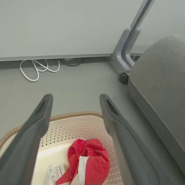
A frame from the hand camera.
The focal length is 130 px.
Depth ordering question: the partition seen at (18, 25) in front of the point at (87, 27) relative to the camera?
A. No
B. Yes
B.
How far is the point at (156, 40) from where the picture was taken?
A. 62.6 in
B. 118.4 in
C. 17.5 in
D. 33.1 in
D.
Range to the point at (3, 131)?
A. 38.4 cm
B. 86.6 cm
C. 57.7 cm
A.
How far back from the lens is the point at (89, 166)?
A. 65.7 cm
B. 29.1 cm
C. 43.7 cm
B.
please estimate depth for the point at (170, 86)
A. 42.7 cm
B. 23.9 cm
A.
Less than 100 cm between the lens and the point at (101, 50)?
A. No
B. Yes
B.
